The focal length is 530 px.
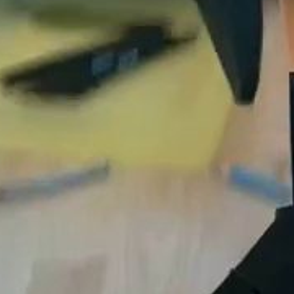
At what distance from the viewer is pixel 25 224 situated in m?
0.393

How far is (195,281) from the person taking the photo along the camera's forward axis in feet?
1.081

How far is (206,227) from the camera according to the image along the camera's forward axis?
35.3cm

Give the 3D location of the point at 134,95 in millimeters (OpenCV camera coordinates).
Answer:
(-8, -42, 449)

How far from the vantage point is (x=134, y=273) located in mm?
345

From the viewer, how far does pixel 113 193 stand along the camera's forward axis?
0.391 meters

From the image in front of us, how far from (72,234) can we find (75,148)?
0.254 ft

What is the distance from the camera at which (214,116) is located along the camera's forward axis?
410 millimetres

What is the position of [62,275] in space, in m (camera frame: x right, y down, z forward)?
(-0.050, 0.081, 0.358)

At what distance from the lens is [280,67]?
43.7cm

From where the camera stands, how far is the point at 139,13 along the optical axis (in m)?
0.525

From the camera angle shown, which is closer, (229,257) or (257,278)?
(257,278)

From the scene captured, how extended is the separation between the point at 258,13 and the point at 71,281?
0.272 metres

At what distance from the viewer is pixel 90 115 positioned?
1.458ft

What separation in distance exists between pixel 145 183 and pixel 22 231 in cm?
8.8

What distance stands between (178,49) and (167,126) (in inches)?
3.72

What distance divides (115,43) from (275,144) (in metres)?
0.180

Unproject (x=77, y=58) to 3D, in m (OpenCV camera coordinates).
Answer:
(-0.056, -0.076, 0.478)

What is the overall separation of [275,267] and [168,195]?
0.304 metres
